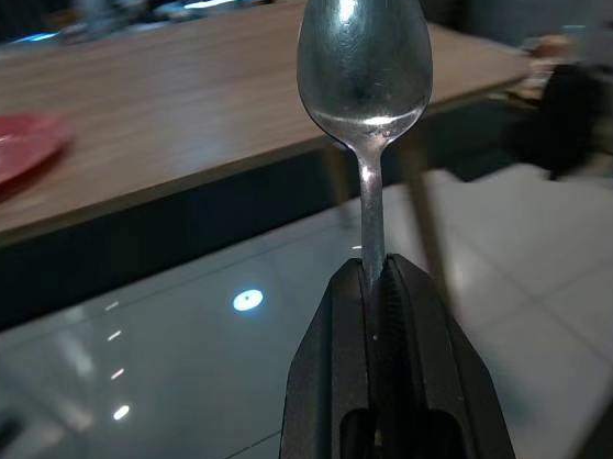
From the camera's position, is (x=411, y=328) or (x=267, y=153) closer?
(x=411, y=328)

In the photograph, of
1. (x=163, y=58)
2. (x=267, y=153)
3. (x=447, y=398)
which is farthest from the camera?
(x=163, y=58)

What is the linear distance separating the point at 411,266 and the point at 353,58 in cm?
6.0

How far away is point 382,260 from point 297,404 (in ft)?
0.131

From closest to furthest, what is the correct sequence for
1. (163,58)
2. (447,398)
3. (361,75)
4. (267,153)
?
(447,398) < (361,75) < (267,153) < (163,58)

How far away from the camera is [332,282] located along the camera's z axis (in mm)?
93

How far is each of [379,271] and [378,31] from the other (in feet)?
0.218

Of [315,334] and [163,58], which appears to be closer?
[315,334]

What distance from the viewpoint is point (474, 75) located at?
19.42 inches

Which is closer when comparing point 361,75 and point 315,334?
point 315,334

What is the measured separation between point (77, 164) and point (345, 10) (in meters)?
0.410

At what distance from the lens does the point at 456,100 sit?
460 millimetres

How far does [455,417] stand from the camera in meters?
0.064

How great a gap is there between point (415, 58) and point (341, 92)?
0.023m

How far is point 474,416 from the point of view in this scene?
0.065m

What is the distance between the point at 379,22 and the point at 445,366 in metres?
0.090

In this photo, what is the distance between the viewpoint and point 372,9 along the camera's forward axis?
11.7cm

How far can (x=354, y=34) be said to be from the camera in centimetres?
11.9

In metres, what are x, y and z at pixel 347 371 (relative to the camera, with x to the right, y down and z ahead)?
(0.006, 0.022, 0.070)

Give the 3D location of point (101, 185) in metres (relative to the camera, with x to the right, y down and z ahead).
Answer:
(-0.187, -0.041, 0.411)

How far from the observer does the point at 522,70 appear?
0.490 m

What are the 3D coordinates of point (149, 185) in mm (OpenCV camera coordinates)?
(-138, -39, 396)

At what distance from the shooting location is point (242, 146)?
42.8cm
